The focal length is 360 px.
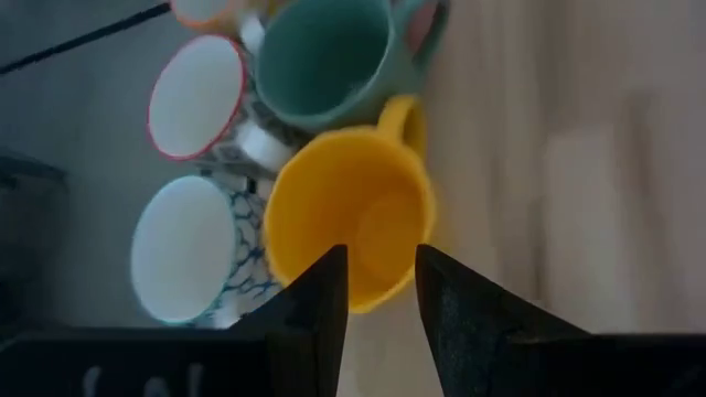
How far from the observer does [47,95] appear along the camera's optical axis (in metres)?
2.425

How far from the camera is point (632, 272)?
0.229m

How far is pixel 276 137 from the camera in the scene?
0.207 m

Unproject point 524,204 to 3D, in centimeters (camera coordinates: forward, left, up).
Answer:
(26.4, -12.5, -0.2)

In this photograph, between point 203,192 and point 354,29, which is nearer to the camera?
point 203,192

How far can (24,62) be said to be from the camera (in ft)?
8.810

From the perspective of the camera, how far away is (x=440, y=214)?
243 mm

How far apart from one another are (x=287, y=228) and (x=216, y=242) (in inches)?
1.46

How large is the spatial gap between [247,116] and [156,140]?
0.070 m

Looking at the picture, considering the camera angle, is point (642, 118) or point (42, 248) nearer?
point (642, 118)

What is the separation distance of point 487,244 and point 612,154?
0.115m

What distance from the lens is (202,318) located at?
185mm

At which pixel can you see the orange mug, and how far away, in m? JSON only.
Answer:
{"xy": [348, 225], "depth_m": 0.248}

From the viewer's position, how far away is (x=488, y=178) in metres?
0.235

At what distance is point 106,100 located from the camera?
2.111 metres

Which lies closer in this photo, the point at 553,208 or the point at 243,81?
the point at 243,81

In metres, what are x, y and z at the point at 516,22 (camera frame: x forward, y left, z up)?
(0.293, -0.134, 0.149)

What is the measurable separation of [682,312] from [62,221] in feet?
8.768
